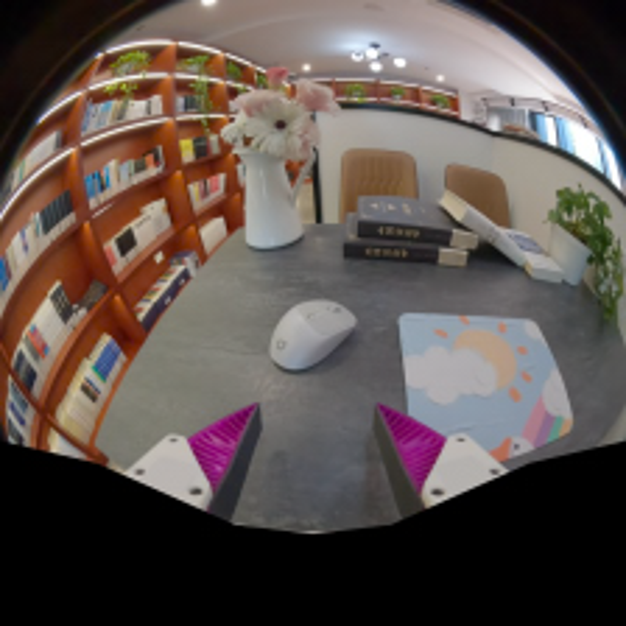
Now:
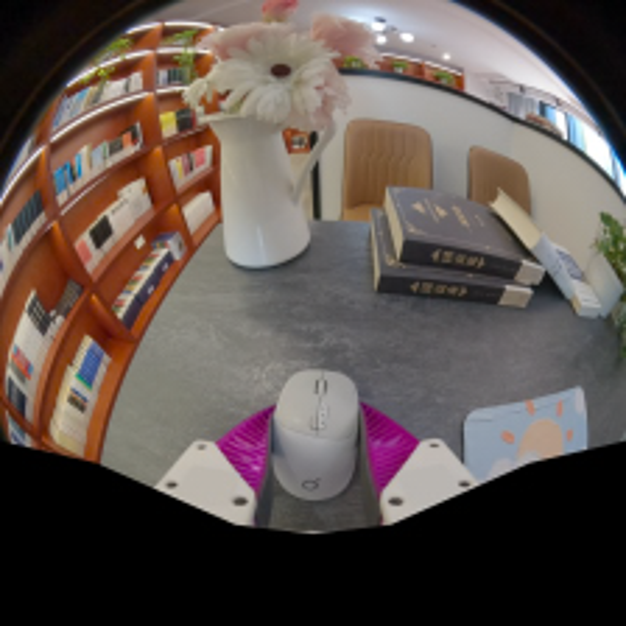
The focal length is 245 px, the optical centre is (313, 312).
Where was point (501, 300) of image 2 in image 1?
[439, 259]
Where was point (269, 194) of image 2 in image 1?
[276, 200]
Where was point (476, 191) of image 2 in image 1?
hidden
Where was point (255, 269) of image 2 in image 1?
[266, 250]
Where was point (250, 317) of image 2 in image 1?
[261, 271]
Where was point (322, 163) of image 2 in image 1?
[323, 186]
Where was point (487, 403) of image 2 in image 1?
[420, 312]
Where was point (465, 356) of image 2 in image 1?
[403, 287]
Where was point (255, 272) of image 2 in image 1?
[266, 251]
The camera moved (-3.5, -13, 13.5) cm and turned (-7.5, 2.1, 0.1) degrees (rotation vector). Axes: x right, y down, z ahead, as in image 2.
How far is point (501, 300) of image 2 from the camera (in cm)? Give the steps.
Match in image 1: (439, 259)
Lens distortion: too large to triangulate
Depth by eye ≈ 25.2 cm
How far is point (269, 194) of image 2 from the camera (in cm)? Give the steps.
Match in image 1: (276, 200)
Lens distortion: too large to triangulate
Depth by eye ≈ 26.3 cm
